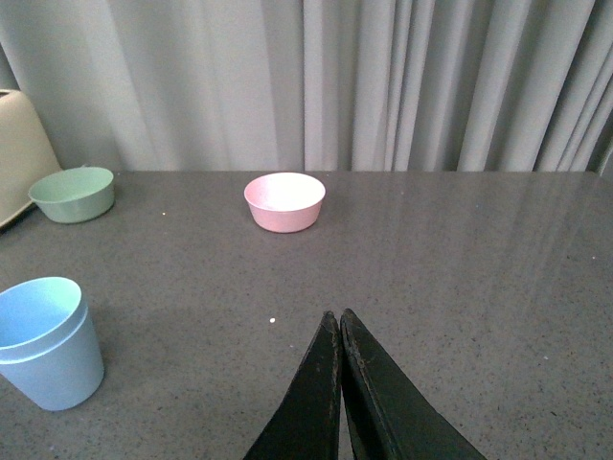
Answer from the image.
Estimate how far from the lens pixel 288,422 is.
approx. 6.2 cm
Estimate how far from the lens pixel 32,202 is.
approx. 63.3 cm
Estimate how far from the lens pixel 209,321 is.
approx. 41.8 cm
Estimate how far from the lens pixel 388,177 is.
approx. 74.8 cm
